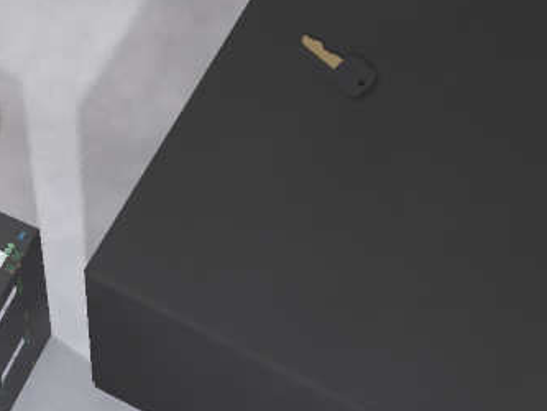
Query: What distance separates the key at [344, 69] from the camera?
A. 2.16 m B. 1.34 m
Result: B. 1.34 m
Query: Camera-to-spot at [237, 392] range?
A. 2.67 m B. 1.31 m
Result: B. 1.31 m
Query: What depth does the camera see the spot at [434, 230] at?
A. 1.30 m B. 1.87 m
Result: A. 1.30 m
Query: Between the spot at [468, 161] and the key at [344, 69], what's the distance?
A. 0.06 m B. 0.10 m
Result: B. 0.10 m
